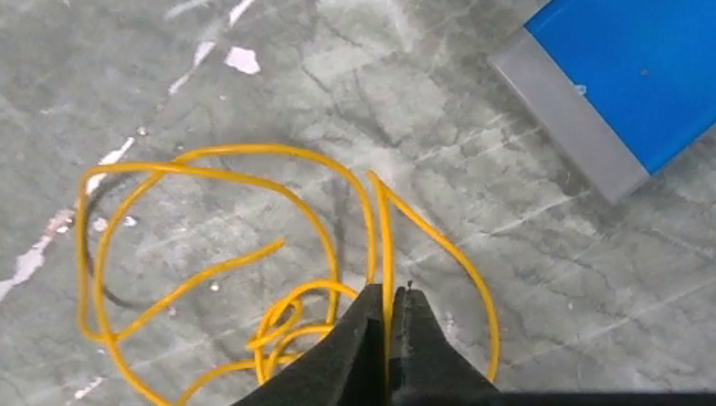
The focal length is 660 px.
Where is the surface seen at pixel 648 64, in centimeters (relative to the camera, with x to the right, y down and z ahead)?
(6.0, -2.9, 13.3)

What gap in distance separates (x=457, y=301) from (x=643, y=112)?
0.07 metres

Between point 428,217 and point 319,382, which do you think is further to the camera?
point 428,217

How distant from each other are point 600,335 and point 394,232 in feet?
0.19

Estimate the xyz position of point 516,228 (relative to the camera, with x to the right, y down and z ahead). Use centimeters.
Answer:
(4.0, 0.6, 16.5)

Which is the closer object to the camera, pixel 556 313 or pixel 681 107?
pixel 681 107

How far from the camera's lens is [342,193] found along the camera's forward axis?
0.566 feet

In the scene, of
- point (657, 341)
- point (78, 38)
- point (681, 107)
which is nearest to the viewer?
point (681, 107)

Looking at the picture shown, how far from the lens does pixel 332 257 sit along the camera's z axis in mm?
174

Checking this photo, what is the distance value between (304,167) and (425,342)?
0.08 metres

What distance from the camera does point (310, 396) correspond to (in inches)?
3.33

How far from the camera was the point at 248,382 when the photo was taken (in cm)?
18.5

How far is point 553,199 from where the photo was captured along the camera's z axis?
162 mm

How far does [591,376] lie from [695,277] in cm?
3.6

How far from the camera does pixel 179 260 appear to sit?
18.4 centimetres

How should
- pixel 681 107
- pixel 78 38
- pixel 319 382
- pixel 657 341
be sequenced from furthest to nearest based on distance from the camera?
pixel 78 38, pixel 657 341, pixel 681 107, pixel 319 382

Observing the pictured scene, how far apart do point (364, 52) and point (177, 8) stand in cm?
5.0

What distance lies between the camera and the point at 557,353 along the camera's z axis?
6.55 inches

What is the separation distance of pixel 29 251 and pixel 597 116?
0.16 metres

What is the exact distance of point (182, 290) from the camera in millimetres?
185

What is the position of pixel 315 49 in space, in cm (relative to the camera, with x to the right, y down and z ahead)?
(-1.0, -3.8, 16.9)

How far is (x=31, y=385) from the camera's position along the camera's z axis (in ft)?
0.65
